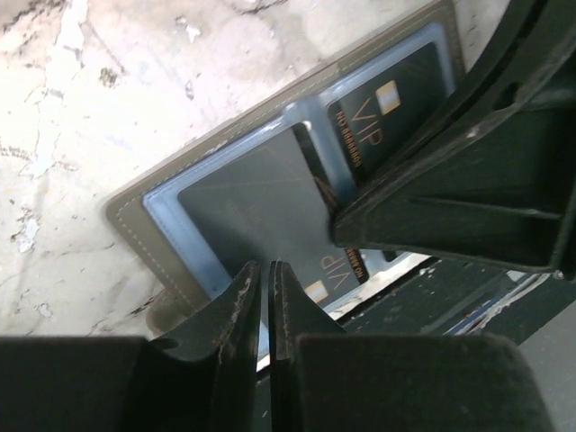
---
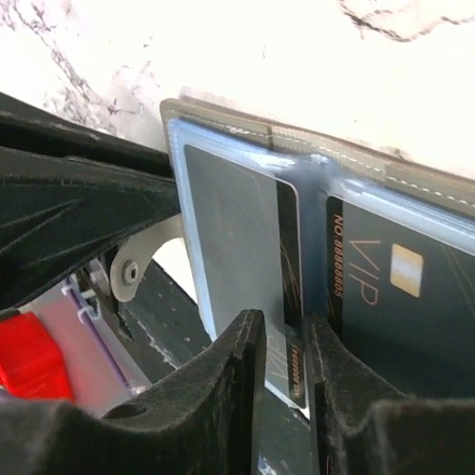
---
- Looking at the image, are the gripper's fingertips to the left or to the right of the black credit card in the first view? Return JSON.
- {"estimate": "left"}
